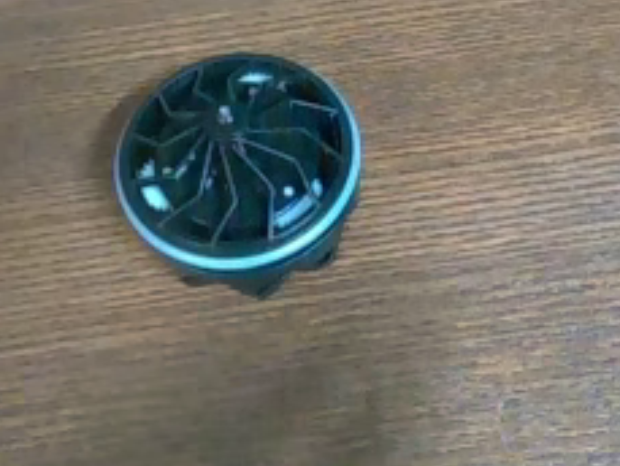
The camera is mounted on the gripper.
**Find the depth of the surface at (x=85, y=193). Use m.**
0.213 m

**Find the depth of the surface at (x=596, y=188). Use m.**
0.203 m

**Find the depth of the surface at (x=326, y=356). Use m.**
0.191 m

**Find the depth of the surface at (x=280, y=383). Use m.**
0.190 m

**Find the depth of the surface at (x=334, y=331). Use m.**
0.194 m

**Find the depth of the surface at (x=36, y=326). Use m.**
0.199 m

